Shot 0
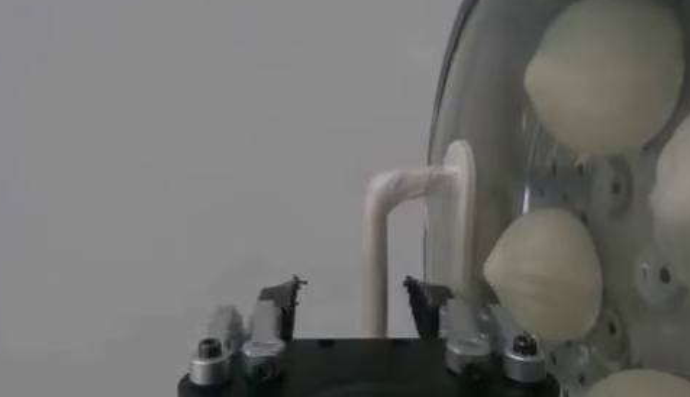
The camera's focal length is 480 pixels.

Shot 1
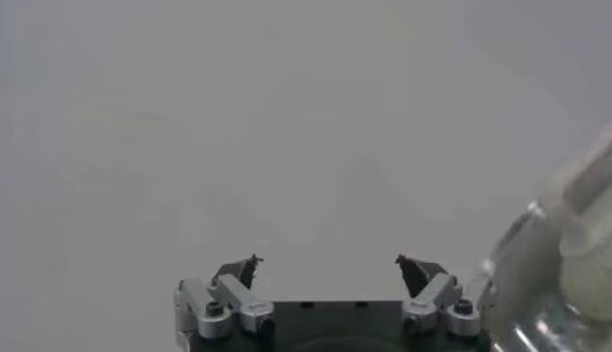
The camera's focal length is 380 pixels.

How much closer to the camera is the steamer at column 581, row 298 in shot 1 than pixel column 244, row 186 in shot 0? 8.4 inches
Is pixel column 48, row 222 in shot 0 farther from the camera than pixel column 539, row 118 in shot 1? no
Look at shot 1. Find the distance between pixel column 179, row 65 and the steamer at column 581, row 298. 20.8 inches
